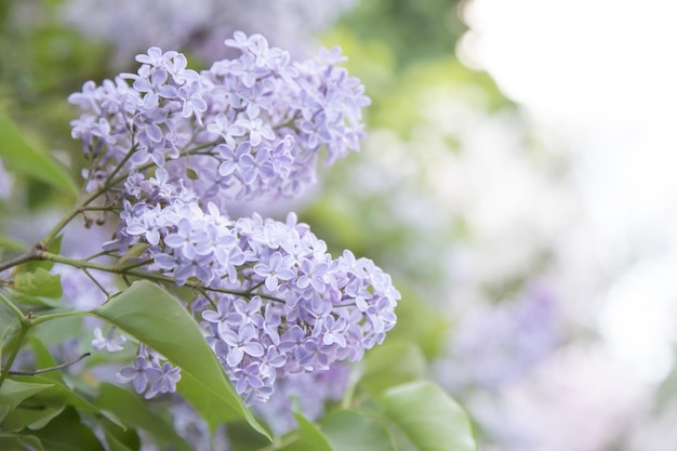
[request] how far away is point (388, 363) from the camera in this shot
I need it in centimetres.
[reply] 78.9
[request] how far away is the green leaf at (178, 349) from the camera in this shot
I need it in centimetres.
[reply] 53.1
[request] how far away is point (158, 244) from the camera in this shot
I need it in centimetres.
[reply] 55.3
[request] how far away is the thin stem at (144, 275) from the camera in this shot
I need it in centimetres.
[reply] 56.9
